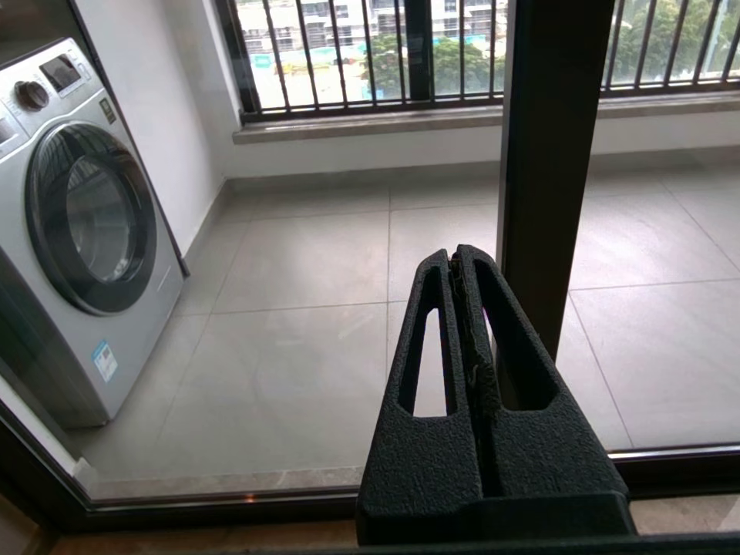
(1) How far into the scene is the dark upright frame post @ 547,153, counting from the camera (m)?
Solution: 0.508 metres
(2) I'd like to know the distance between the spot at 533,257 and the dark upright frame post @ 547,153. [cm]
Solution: 14.2 centimetres
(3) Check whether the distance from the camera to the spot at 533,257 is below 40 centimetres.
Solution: no
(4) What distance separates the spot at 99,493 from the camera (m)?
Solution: 1.297 metres
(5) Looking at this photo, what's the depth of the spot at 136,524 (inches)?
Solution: 47.3 inches
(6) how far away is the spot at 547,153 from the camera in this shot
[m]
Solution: 0.508 metres
